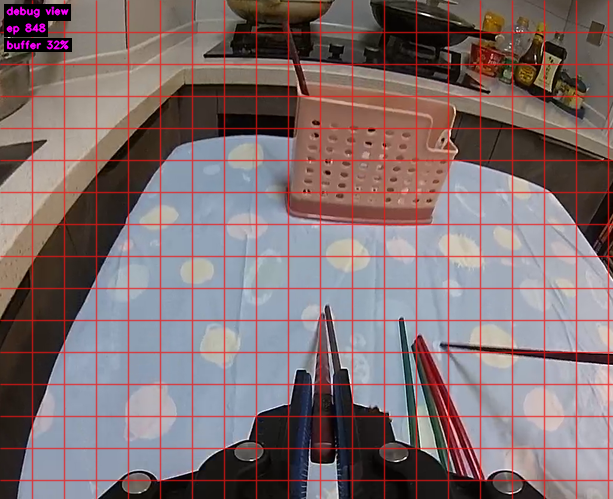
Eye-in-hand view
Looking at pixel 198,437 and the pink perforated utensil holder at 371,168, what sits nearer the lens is pixel 198,437.
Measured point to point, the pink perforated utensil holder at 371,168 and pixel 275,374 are 23.8 centimeters apart.
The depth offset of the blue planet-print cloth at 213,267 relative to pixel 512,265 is -5.5 centimeters.
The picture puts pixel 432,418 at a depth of 25.5 centimeters.
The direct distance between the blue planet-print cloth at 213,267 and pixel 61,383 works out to 18.3 centimeters.
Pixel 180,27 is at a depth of 99.7 centimeters.
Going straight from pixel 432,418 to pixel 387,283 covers 14.7 centimeters.
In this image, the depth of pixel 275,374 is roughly 27.4 centimeters.
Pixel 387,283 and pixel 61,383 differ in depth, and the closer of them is pixel 61,383.
